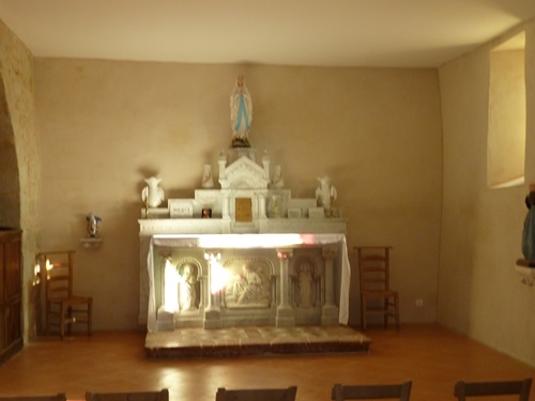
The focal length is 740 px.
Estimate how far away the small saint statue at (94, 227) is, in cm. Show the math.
Endpoints: (94, 214), (89, 238)
Actual size ≈ 27.3 cm
Apparent size = sqrt((94 - 89)^2 + (238 - 214)^2) = 25 px
Depth = focal length * actual size / apparent size = 740 * 27.3 / 25 = 808.1 cm
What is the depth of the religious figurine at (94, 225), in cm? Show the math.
Endpoints: (95, 214), (88, 237)
Actual size ≈ 26.9 cm
Apparent size = sqrt((95 - 88)^2 + (237 - 214)^2) = 24 px
Depth = focal length * actual size / apparent size = 740 * 26.9 / 24 = 829.4 cm
